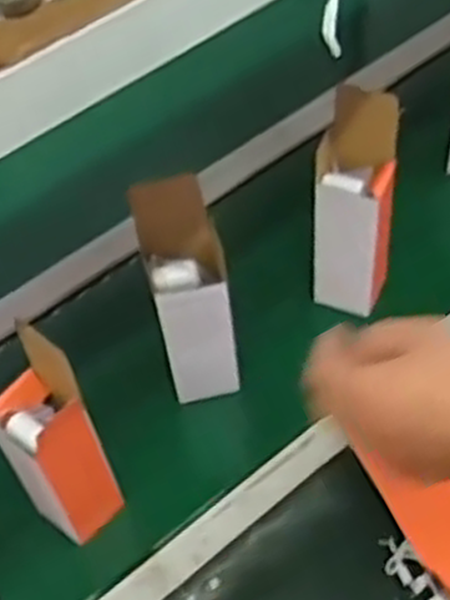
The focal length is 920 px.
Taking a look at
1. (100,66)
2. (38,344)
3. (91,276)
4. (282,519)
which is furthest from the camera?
(91,276)

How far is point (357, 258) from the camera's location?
921 mm

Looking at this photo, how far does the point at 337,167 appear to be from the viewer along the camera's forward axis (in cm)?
88.2

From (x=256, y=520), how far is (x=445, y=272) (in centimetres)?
46.3

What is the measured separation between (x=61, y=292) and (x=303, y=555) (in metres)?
0.370

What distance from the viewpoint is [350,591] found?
0.793 metres

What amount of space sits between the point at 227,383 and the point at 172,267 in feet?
0.519

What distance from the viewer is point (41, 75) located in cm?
43.8

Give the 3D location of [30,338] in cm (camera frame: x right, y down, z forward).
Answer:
(-15.0, 3.1, 72.3)

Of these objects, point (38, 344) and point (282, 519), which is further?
point (282, 519)

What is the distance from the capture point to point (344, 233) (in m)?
0.903

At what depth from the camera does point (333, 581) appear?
798mm

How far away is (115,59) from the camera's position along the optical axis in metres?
0.459

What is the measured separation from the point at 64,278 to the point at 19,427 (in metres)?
0.261

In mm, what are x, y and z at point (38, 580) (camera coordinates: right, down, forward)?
(-206, 310, 1005)

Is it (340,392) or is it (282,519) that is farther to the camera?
(282,519)

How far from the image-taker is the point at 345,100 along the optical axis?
0.853m

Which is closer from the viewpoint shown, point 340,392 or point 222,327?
point 340,392

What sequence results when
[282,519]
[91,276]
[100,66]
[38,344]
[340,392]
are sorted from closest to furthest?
[100,66] → [340,392] → [38,344] → [282,519] → [91,276]

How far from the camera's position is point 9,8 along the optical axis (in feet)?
1.353

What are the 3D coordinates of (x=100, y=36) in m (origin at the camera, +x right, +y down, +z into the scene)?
(-0.058, -0.123, 0.448)

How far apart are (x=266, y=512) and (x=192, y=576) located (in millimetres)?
89

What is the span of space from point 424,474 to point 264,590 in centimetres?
33.1
